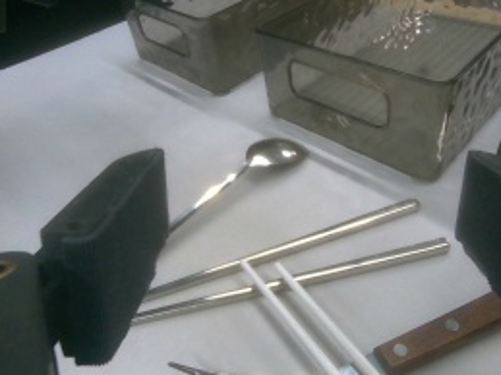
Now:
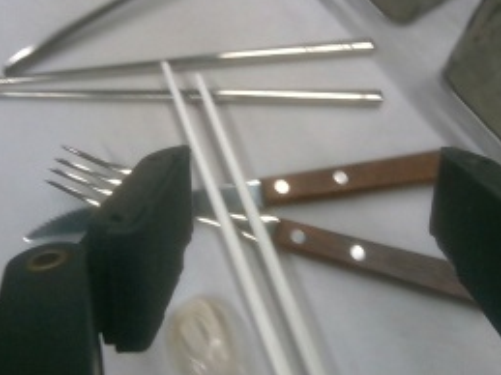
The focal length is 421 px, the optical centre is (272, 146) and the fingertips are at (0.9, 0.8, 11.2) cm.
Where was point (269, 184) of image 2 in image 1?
[387, 351]
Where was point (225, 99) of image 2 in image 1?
[305, 282]
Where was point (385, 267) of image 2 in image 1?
out of view
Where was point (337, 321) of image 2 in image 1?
out of view
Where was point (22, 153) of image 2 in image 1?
out of view
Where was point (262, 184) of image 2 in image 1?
[378, 354]
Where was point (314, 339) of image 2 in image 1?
out of view
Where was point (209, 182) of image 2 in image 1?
[329, 366]
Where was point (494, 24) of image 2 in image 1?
out of view
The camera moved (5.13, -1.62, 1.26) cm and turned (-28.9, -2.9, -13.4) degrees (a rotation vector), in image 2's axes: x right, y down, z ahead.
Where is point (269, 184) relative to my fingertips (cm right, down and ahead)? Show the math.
Same point in image 1: (387, 351)
Lens distortion: small
Corrected for the turn = (387, 351) rotated by (28.9, 2.9, 13.4) degrees = (374, 148)
Shift in x = 374 - 269 = 105 px
Pixels from centre = 374 - 272 = 102 px
Depth = (focal length * move right - pixels from centre * move ahead) / shift = (421 * 5.13 - 102 * 1.26) / 105 = (2159.73 - 128.52) / 105 = 2031.21 / 105 = 19.3 cm
Right of the camera = (x - centre x) * depth / focal length = (269 - 272) * 19.3 / 421 = -0.1 cm
Down from the camera = (y - centre y) * depth / focal length = (184 - 146) * 19.3 / 421 = 1.7 cm
Offset = (right, down, depth) - fingertips = (-0.1, 1.7, 19.3) - (0.9, 0.8, 11.2) = (-1.0, 0.9, 8.1) cm
Between the fingers? no
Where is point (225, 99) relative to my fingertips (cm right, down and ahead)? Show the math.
Same point in image 1: (305, 282)
Lens distortion: small
Corrected for the turn = (305, 282) rotated by (28.9, 2.9, 13.4) degrees = (319, 73)
Shift in x = 319 - 225 = 94 px
Pixels from centre = 319 - 272 = 47 px
Depth = (focal length * move right - pixels from centre * move ahead) / shift = (421 * 5.13 - 47 * 1.26) / 94 = (2159.73 - 59.22) / 94 = 2100.51 / 94 = 22.3 cm
Right of the camera = (x - centre x) * depth / focal length = (225 - 272) * 22.3 / 421 = -2.5 cm
Down from the camera = (y - centre y) * depth / focal length = (99 - 146) * 22.3 / 421 = -2.5 cm
Offset = (right, down, depth) - fingertips = (-2.5, -2.5, 22.3) - (0.9, 0.8, 11.2) = (-3.4, -3.3, 11.1) cm
Between the fingers? no
